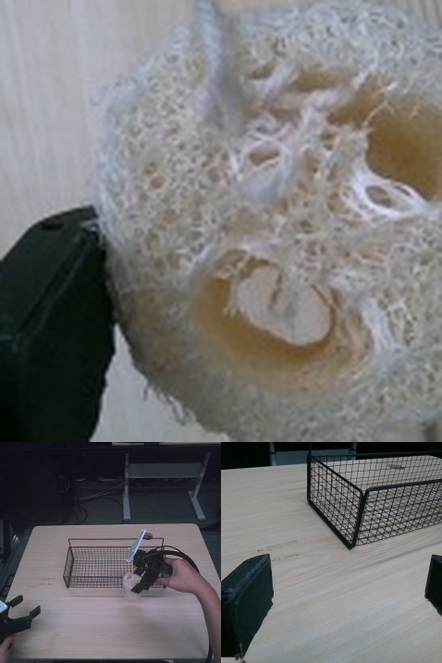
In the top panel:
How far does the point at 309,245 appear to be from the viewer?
7.5cm

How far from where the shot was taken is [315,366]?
0.078m

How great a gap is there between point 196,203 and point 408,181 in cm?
2.4

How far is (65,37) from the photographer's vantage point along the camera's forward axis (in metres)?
0.257

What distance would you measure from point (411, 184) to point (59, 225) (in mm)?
45

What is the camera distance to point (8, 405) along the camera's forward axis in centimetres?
6.8

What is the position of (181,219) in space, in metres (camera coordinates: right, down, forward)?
(-0.004, 0.000, 0.074)

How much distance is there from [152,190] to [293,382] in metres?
0.026

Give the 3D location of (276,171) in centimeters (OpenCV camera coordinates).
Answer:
(0.6, -0.5, 7.3)

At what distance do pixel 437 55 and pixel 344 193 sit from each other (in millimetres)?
17

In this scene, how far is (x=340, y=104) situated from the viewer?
73 millimetres

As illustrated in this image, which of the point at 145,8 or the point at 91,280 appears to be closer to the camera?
the point at 91,280

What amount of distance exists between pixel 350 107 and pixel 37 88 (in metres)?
0.204

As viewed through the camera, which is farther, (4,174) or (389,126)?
(4,174)

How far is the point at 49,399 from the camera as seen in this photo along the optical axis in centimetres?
7.3

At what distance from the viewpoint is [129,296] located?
7.8cm

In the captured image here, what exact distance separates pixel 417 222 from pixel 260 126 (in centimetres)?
2.0

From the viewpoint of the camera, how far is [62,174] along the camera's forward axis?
0.253m

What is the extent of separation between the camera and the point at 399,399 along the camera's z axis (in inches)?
3.00

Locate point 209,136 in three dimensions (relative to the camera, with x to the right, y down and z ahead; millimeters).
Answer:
(-1, -9, 72)
